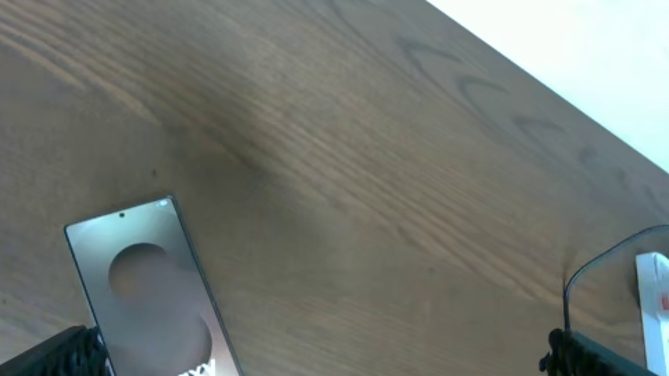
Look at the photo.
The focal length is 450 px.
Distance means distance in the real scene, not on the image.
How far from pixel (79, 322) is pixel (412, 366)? Approximately 27.6 centimetres.
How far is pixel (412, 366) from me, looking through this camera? Somewhere near 40.8 centimetres.
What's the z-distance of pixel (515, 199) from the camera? I'd say 55.7 centimetres.
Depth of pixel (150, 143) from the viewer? I'd say 36.2 centimetres.
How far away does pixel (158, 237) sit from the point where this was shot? Approximately 33.1 centimetres.
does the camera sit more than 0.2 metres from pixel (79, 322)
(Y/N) Y.
